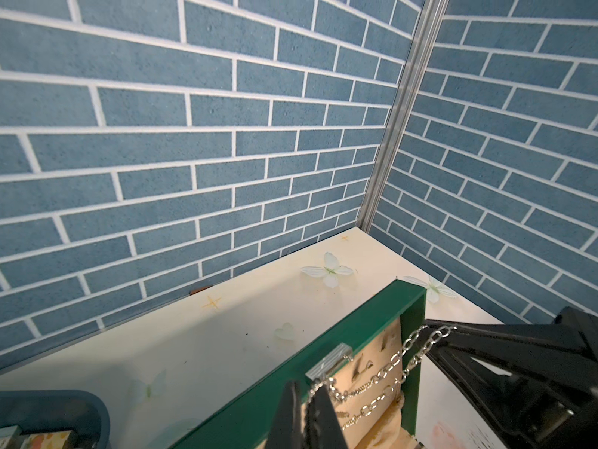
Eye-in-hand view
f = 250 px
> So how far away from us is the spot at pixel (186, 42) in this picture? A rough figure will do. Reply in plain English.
11 in from the camera.
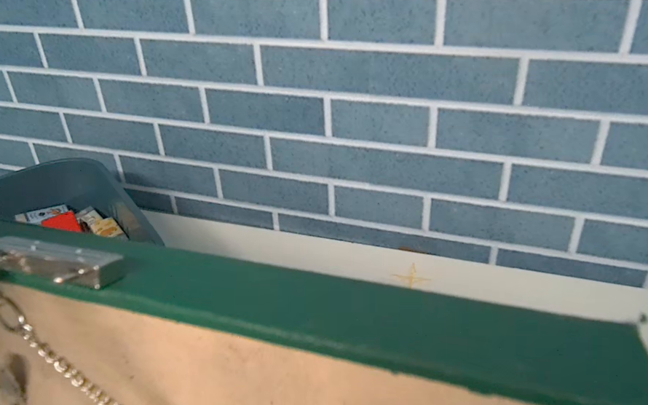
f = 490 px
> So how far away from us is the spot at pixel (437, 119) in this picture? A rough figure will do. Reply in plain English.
16 in from the camera.
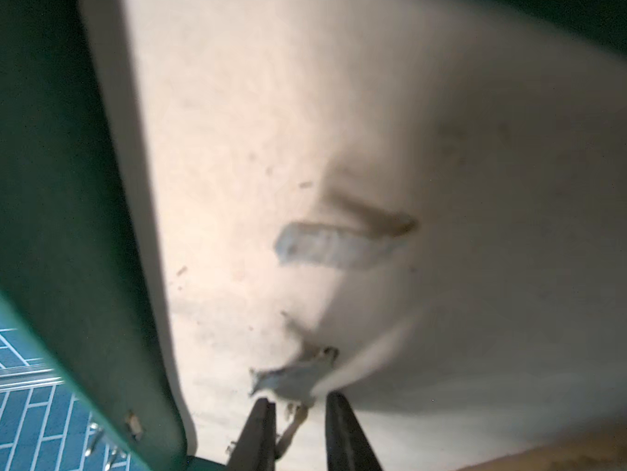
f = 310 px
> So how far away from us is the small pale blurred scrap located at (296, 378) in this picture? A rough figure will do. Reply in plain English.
3 in from the camera.
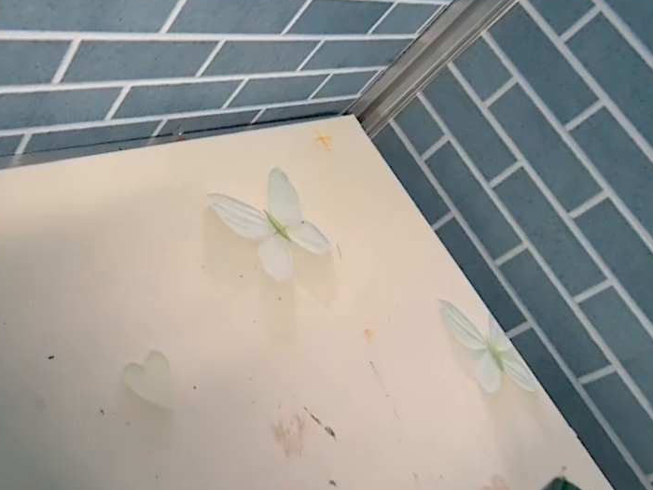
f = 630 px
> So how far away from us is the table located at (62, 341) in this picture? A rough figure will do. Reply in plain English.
13 in from the camera.
